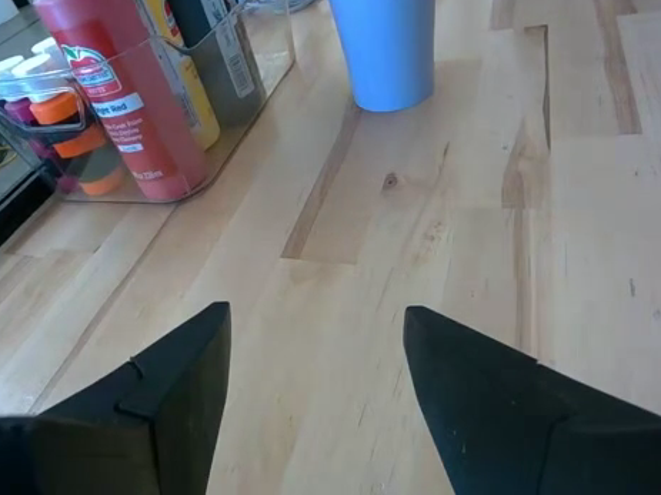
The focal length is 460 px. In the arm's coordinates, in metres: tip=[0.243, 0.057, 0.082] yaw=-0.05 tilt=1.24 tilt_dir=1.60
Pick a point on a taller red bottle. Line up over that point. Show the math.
Taller red bottle: pixel (87, 9)
Going straight down, the gripper lands at: (363, 481)
Error right in the image ~ -0.096 m
Error up in the image ~ 0.181 m
Image right, in the arm's axes = (cos(yaw), sin(yaw)) = (cos(-0.05), sin(-0.05)) = (0.999, -0.050)
Image up, in the arm's axes = (-sin(yaw), cos(yaw)) = (0.050, 0.999)
Move = error right * image right + error up * image up = -0.096 * (0.999, -0.050) + 0.181 * (0.050, 0.999) = (-0.087, 0.186) m
Goal = tip + move = (0.243, 0.057) + (-0.087, 0.186) = (0.156, 0.243) m
Length of the move = sqrt((-0.087)**2 + 0.186**2) = 0.205 m
Lined up to begin with (within 0.02 m)? 0.205 >= 0.02, so no
